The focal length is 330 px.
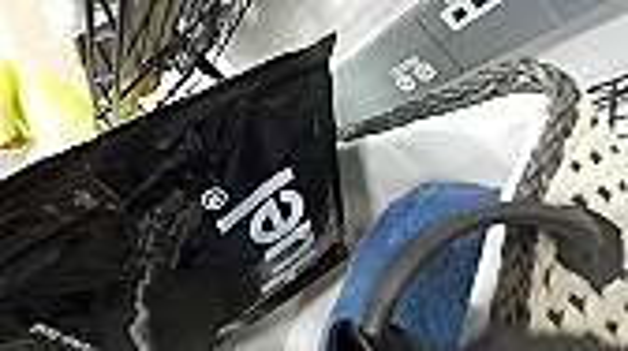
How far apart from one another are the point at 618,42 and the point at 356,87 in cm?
36.4

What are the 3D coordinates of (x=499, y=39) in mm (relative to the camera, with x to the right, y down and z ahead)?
(256, -184, 427)

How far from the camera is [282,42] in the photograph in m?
0.68

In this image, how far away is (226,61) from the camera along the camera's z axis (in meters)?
0.81

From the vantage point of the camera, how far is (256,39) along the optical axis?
0.71 meters

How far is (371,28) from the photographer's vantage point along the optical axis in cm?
55.3

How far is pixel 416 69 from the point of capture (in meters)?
0.52

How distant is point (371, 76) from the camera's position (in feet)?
1.90

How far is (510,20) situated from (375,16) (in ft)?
0.66

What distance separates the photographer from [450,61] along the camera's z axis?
0.48 m

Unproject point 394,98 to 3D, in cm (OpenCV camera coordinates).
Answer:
(16.4, -14.5, 59.6)

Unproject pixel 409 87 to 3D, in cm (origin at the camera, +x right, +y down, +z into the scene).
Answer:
(17.9, -15.5, 55.8)

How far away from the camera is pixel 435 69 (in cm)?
50.5

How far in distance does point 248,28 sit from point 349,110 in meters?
0.28

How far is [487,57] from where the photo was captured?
1.488 ft
